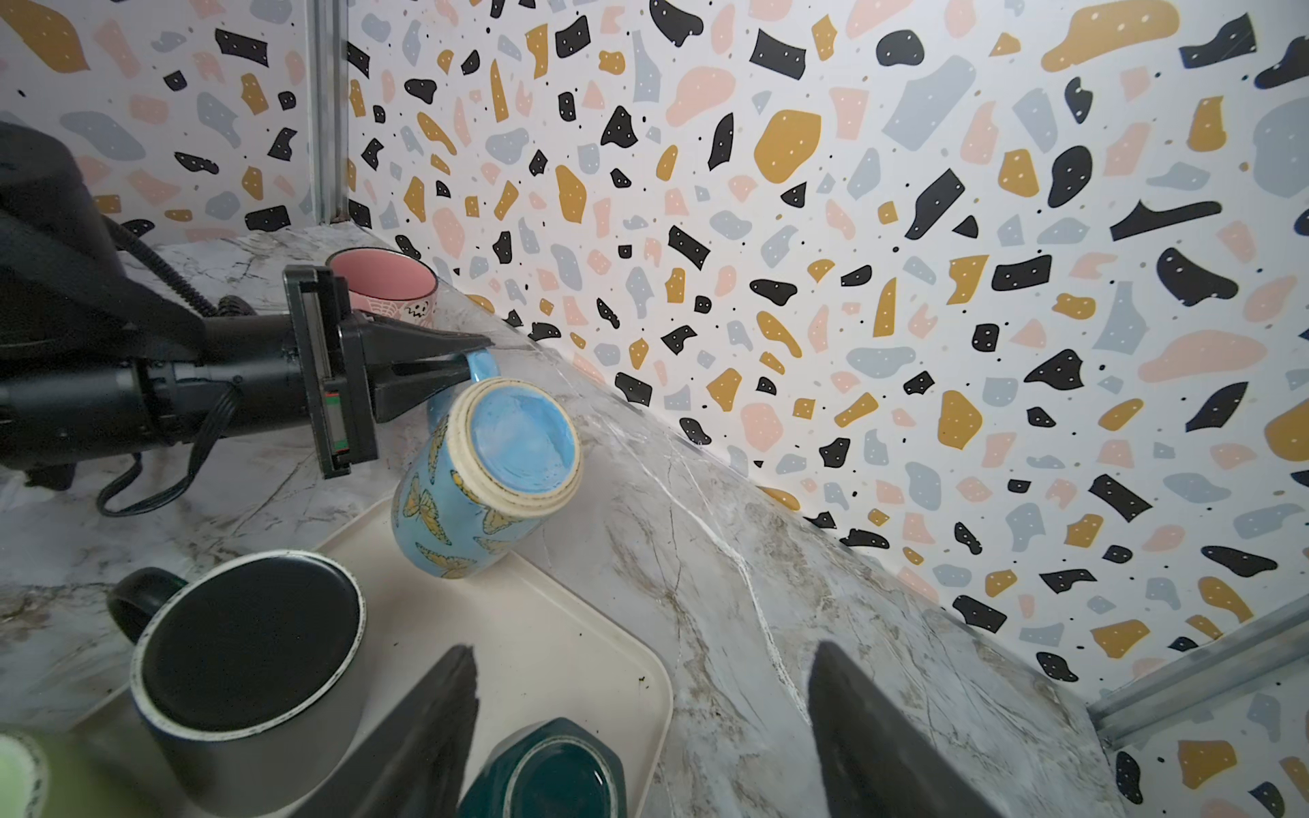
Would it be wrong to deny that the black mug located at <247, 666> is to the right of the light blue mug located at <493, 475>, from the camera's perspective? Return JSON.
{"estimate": "no"}
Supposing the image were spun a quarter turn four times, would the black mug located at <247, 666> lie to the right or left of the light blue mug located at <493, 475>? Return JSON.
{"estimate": "left"}
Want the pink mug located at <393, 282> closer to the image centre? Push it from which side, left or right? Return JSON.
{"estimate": "left"}
